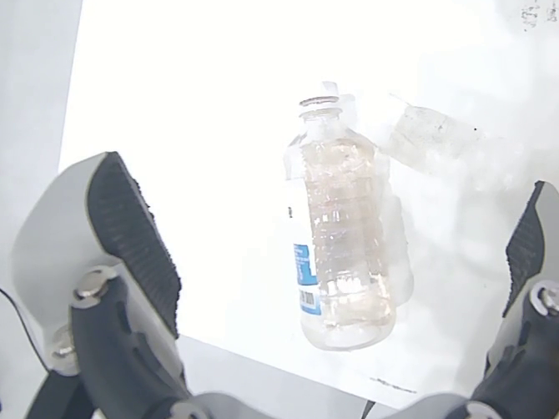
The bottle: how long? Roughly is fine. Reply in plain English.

About 177 millimetres, I think.

